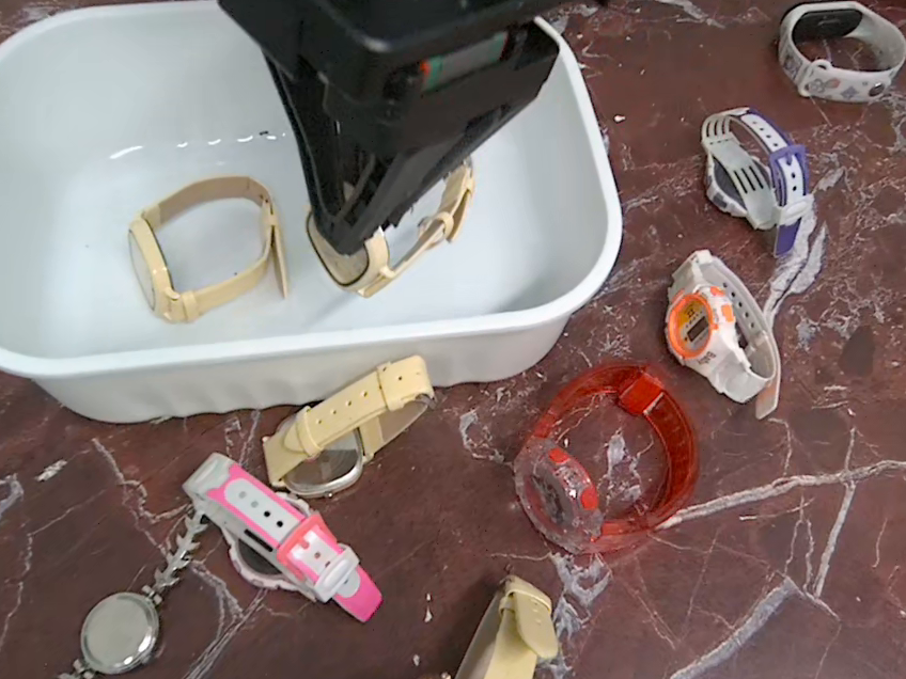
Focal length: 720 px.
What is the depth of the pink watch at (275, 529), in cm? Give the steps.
True size: about 7.9 cm
Edge pixels: (195, 472), (378, 603)
Size in the image = sqrt((378 - 195)^2 + (603 - 472)^2) = 225 px
Depth = focal length * true size / size in the image = 720 * 7.9 / 225 = 25.3 cm
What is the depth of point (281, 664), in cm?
26.1
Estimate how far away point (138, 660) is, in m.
0.253
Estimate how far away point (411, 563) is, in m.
0.280
